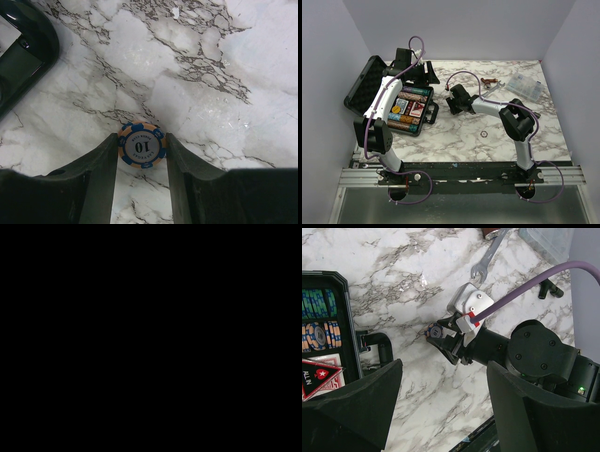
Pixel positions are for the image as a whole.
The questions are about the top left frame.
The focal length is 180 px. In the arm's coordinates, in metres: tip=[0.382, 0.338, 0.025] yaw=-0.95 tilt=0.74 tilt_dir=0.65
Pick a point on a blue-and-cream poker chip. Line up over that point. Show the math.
Blue-and-cream poker chip: pixel (142, 145)
Going straight down, the gripper lands at: (142, 137)
Gap right in the image ≈ 0.000 m
Gap up in the image ≈ -0.006 m
Image right, in the arm's axes = (cos(yaw), sin(yaw)) = (cos(-0.95), sin(-0.95)) = (0.582, -0.813)
Image up, in the arm's axes = (-sin(yaw), cos(yaw)) = (0.813, 0.582)
Move = gap right * image right + gap up * image up = 0.000 * (0.582, -0.813) + (-0.006) * (0.813, 0.582) = (-0.005, -0.003) m
Goal = tip + move = (0.382, 0.338) + (-0.005, -0.003) = (0.377, 0.335) m
Length of the move = sqrt((-0.005)^2 + (-0.003)^2) = 0.006 m
Lined up before the move (within 0.02 m)? 0.006 < 0.02, so yes
